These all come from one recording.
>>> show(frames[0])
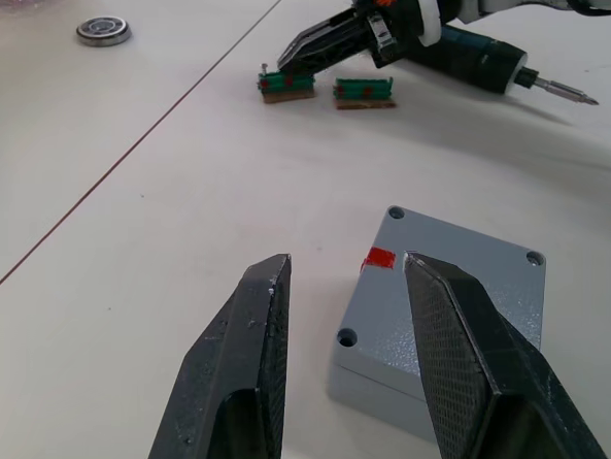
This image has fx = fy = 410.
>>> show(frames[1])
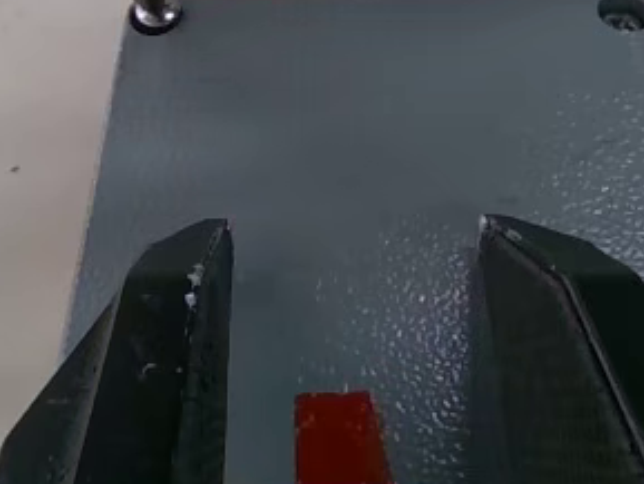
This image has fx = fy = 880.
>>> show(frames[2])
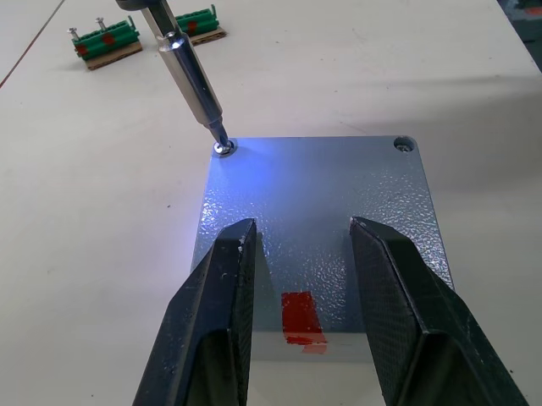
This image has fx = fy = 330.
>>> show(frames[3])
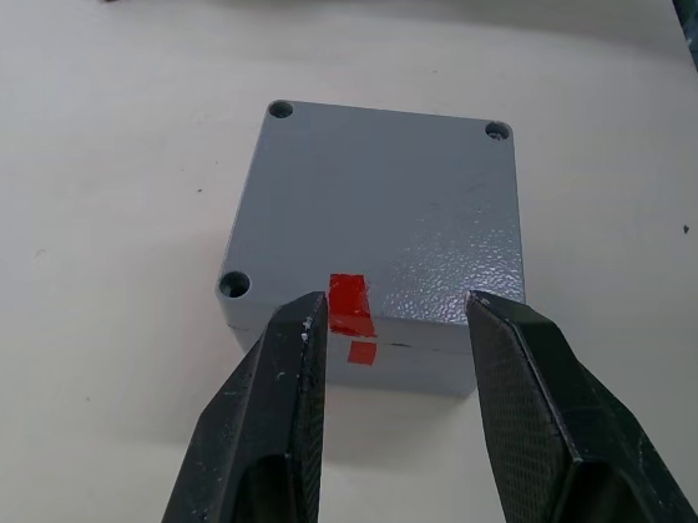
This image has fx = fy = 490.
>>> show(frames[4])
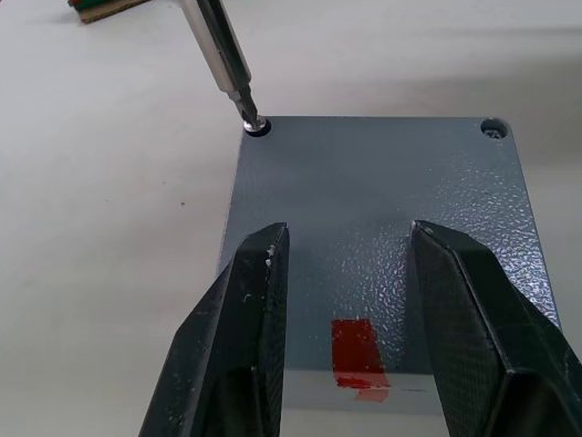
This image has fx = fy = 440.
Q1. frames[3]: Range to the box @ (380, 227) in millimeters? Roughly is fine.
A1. Around 129 mm.

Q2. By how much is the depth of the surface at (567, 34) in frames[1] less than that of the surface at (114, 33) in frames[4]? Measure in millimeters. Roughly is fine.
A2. 134 mm.

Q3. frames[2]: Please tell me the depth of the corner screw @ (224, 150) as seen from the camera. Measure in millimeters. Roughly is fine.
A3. Around 124 mm.

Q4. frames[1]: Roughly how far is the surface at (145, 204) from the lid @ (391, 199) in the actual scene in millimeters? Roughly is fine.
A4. Around 30 mm.

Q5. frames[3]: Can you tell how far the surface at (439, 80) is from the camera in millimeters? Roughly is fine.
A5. Around 249 mm.

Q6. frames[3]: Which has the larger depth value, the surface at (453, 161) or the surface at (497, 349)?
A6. The surface at (453, 161).

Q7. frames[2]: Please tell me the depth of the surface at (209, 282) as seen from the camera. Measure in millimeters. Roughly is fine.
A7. Around 67 mm.

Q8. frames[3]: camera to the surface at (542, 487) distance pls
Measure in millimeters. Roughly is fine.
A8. Around 63 mm.

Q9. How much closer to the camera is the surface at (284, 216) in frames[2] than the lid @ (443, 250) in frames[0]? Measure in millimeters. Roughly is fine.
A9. 67 mm.

